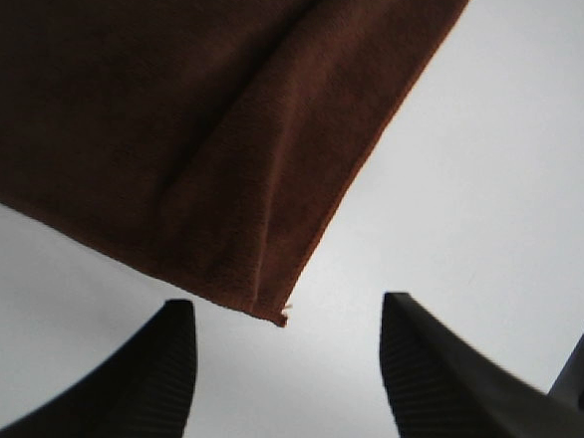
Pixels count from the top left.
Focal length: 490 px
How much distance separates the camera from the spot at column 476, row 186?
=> Approximately 24 centimeters
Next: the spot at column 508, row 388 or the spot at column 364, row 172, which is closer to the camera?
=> The spot at column 508, row 388
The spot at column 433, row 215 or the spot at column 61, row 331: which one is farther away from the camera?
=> The spot at column 433, row 215
